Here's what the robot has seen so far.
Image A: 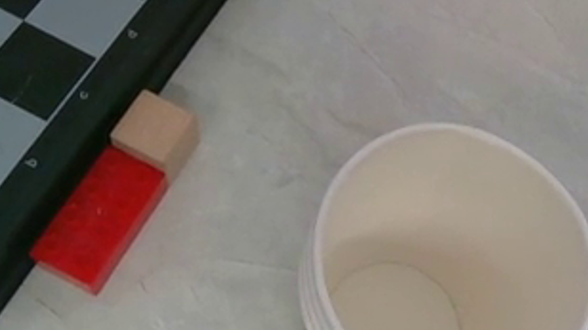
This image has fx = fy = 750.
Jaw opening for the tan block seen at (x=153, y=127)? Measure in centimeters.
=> 3.6 cm
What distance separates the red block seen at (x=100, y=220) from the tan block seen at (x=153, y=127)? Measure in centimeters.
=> 5.1 cm
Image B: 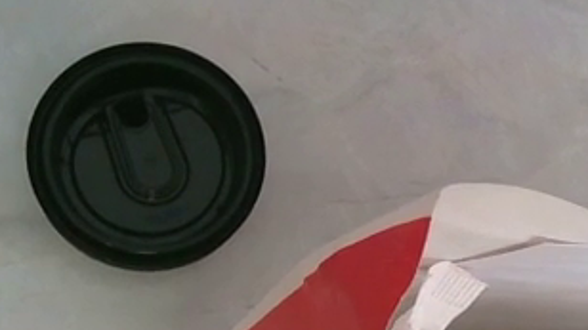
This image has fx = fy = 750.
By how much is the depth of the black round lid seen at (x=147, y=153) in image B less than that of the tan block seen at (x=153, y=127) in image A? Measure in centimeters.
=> 4.8 cm
